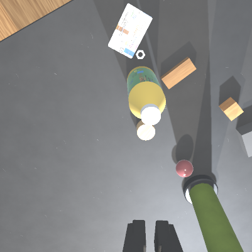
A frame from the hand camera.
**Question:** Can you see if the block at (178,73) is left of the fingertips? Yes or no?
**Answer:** No.

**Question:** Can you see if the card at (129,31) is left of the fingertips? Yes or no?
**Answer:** Yes.

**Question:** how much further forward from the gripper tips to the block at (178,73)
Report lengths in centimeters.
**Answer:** 43.9cm.

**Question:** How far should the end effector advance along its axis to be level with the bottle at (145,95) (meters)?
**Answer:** 0.300m.

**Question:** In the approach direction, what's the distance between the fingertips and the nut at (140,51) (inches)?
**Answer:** 17.3in.

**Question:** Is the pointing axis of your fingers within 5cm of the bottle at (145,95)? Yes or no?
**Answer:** Yes.

